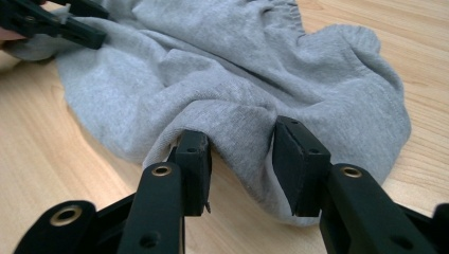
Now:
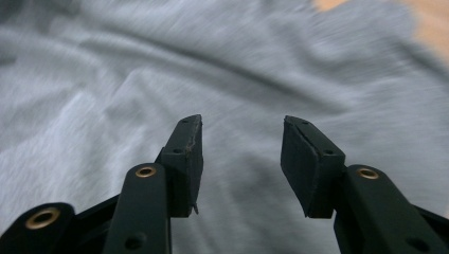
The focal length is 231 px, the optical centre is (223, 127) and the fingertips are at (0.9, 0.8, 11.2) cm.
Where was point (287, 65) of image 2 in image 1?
[275, 64]
